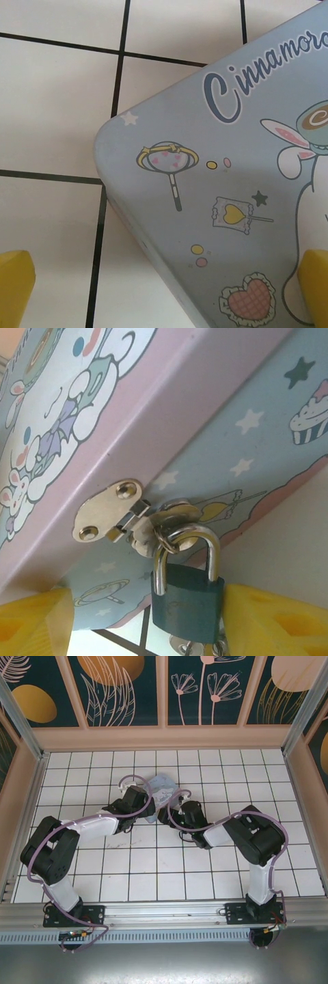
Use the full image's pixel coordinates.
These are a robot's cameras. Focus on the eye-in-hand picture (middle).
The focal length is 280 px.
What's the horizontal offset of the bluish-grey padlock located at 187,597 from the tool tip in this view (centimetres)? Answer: 1.2 centimetres to the right.
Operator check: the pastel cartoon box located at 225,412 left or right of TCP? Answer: Right.
